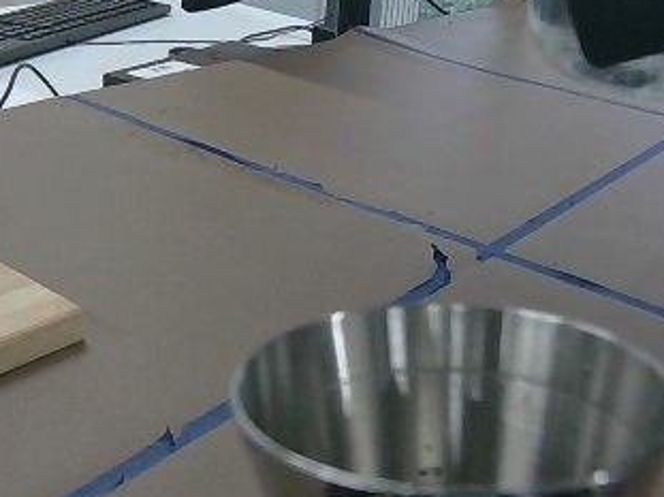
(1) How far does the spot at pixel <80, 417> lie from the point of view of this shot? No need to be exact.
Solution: 0.42 metres
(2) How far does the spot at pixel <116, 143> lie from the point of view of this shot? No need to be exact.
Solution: 0.72 metres
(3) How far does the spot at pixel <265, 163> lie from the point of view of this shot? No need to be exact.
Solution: 0.71 metres
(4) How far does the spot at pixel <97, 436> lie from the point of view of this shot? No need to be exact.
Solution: 0.41 metres
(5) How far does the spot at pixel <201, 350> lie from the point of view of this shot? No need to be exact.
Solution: 0.47 metres
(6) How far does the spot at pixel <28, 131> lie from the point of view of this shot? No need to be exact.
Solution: 0.73 metres
